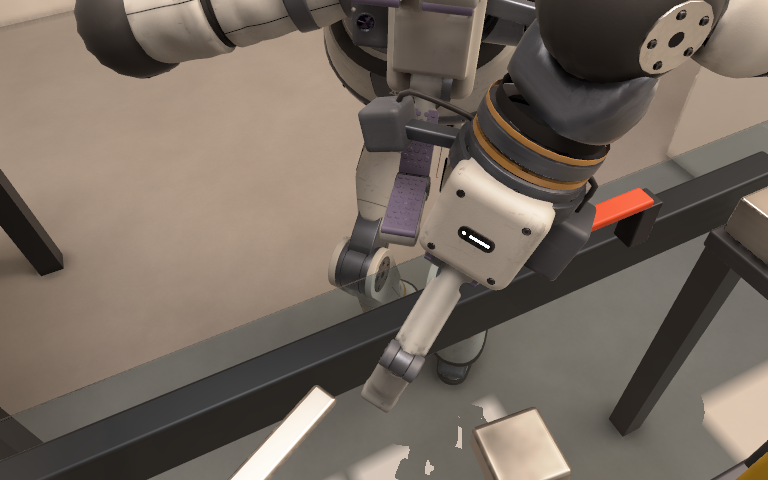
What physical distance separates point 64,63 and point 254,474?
243.3cm

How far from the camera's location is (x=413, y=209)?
30.2 cm

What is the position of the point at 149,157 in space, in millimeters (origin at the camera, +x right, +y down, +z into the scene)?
(-782, -275, 1879)

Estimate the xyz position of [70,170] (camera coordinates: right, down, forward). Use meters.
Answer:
(-1.032, -0.229, 1.854)

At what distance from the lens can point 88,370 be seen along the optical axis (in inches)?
52.91

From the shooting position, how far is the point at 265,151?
73.58 inches

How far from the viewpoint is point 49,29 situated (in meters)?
2.537

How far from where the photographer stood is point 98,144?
194.2 centimetres

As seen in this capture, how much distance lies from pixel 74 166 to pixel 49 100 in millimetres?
469

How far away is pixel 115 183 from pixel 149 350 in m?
0.682

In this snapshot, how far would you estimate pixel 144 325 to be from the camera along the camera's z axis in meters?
1.423

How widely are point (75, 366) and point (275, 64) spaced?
4.493 feet

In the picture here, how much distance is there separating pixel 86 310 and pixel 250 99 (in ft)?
3.196

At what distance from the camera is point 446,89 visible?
31.9 centimetres

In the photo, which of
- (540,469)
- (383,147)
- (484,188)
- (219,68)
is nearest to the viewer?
(484,188)

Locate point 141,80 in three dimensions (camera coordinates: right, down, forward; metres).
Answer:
(-0.949, -0.624, 2.207)

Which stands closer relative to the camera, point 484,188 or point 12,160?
point 484,188

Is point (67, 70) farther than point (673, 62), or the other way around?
point (67, 70)

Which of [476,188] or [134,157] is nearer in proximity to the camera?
[476,188]

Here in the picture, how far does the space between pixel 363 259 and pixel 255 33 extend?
0.598 meters

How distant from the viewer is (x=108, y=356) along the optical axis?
1367mm

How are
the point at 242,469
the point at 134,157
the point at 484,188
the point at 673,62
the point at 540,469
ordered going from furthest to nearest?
1. the point at 134,157
2. the point at 242,469
3. the point at 540,469
4. the point at 484,188
5. the point at 673,62

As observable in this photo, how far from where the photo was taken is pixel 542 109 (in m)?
0.241
